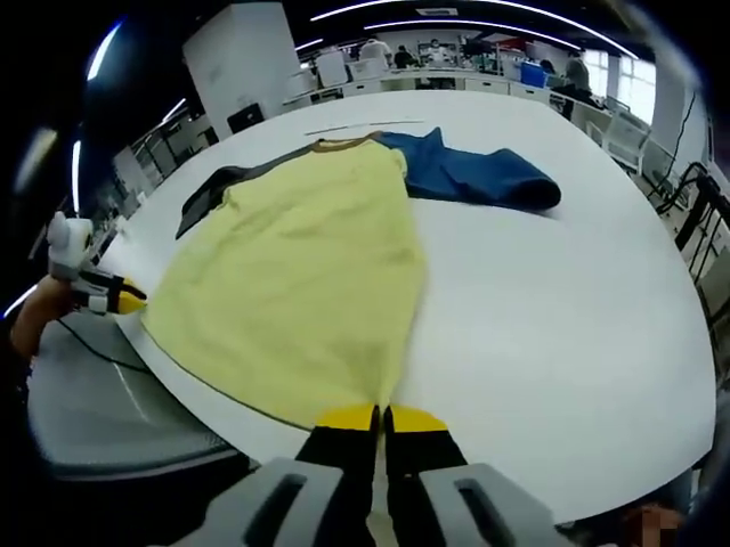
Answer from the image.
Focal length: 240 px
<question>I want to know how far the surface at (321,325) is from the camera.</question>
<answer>0.151 m from the camera.</answer>
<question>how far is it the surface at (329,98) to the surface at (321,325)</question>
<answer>About 4.403 m.</answer>
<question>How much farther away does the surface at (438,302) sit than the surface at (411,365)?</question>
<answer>My estimate is 0.022 m.</answer>
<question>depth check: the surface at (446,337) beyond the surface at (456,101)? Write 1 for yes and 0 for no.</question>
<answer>0</answer>
